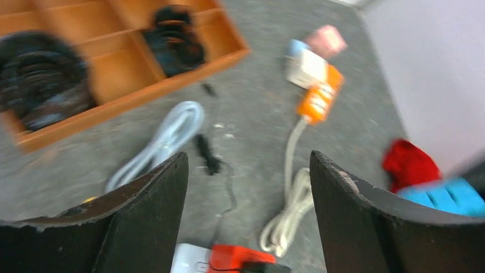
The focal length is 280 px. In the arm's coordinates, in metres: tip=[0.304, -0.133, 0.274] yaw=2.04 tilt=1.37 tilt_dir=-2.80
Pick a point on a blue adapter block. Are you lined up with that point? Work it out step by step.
Blue adapter block: at (450, 195)
Spot straight below the gripper: (142, 214)
Offset right in the picture ≈ 0.117 m
Offset up in the picture ≈ -0.017 m (as if seen from straight overhead; perspective puts the point's pixel above the landing spot)
Picture right, in the arm's axes = (cos(yaw), sin(yaw)) = (cos(2.04), sin(2.04)) = (-0.452, 0.892)
Picture up, in the arm's axes = (-sin(yaw), cos(yaw)) = (-0.892, -0.452)
Move = offset right × picture right + offset up × picture up = 0.117 × (-0.452, 0.892) + (-0.017) × (-0.892, -0.452) = (-0.038, 0.112) m
New position = tip + move = (0.304, -0.133) + (-0.038, 0.112) = (0.266, -0.021) m
Length of the move = √((-0.038)² + 0.112²) = 0.118 m
Lined up (within 0.02 m)? 0.118 ≥ 0.02, so no
